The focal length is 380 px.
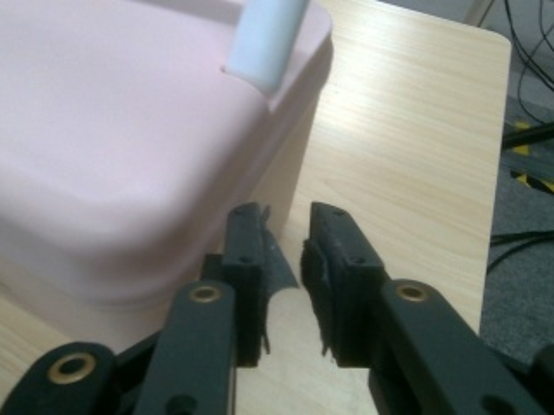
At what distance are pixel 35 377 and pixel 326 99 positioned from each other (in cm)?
34.5

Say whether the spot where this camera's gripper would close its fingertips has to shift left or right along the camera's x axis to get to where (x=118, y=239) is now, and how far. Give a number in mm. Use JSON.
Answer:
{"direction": "left", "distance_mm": 42}

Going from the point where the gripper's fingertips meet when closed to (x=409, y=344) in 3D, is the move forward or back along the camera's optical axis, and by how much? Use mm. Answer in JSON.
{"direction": "back", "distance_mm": 53}

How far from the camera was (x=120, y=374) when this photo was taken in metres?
0.061

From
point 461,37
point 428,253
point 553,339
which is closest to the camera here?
point 428,253

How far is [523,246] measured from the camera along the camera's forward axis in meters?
1.069

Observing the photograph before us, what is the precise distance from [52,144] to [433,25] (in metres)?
0.503

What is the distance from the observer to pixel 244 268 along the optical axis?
0.076 m

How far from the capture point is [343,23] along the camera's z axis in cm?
46.3

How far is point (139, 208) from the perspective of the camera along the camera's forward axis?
0.098 meters

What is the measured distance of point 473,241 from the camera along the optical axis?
277mm

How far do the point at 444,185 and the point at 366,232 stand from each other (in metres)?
0.087

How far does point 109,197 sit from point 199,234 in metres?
0.028

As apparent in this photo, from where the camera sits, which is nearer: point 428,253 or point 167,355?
point 167,355

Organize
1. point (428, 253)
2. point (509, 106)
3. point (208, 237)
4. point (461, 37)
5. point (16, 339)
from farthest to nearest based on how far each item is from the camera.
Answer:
point (509, 106)
point (461, 37)
point (428, 253)
point (16, 339)
point (208, 237)

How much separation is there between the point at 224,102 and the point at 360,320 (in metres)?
0.085

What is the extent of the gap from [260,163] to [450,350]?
96 millimetres

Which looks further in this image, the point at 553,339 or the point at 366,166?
the point at 553,339

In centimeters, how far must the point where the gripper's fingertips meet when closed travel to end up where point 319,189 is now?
18.3

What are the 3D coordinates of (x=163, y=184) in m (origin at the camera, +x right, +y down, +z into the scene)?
(-0.032, -0.007, 0.104)

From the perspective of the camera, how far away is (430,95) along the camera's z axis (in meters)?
0.385

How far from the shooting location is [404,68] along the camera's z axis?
0.414 meters

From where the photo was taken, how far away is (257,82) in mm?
138

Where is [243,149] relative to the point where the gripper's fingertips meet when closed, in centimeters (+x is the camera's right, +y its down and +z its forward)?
(-1.2, -2.6, 1.5)

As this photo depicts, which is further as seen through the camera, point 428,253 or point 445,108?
point 445,108

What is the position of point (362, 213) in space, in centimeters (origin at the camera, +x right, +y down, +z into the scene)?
(6.2, 0.4, 28.2)

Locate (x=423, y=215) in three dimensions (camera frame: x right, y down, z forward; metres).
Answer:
(0.108, 0.006, 0.287)
